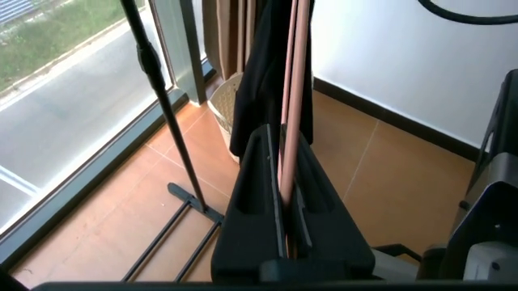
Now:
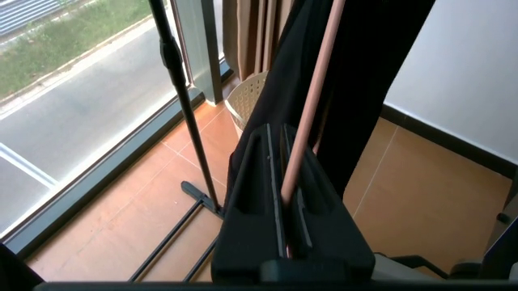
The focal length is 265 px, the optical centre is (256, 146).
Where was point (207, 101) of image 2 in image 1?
[191, 102]
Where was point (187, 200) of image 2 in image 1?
[174, 202]
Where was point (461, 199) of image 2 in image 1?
[440, 187]
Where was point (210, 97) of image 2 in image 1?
[194, 97]
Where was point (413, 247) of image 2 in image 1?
[396, 236]
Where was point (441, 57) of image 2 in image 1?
[416, 53]
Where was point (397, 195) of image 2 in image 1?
[380, 186]
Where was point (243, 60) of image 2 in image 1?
[225, 59]
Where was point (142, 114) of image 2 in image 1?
[125, 116]
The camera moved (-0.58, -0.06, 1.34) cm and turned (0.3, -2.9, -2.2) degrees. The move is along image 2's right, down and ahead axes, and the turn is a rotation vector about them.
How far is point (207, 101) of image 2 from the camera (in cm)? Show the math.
Match in image 1: (191, 102)
Lens distortion: small
With the camera's turn undone = (191, 102) rotated by (-0.3, 2.9, 2.2) degrees = (207, 102)
Disparity in y = 102 − 101 = 1 px, too small to triangulate
Depth by eye ≈ 153.9 cm
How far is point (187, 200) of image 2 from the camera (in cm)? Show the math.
Match in image 1: (174, 202)
Lens distortion: small
With the camera's turn undone = (174, 202) rotated by (-0.3, 2.9, 2.2) degrees = (186, 200)
Disparity in x = 186 − 187 = -1 px, too small to triangulate
Depth by eye ≈ 115.4 cm
